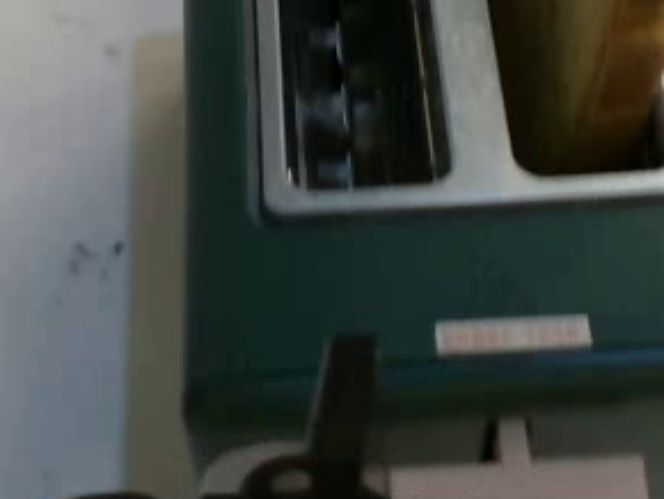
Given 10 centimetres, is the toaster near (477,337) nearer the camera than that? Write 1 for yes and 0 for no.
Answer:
0
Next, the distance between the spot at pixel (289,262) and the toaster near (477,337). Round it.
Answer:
4 centimetres
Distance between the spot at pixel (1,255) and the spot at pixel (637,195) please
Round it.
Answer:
25 centimetres
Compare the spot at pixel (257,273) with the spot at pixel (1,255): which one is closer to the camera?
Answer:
The spot at pixel (257,273)
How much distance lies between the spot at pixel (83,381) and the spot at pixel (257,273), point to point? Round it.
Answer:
18 centimetres
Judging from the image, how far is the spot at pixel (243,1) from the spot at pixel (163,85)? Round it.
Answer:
18 centimetres
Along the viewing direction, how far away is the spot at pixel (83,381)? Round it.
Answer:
44 centimetres
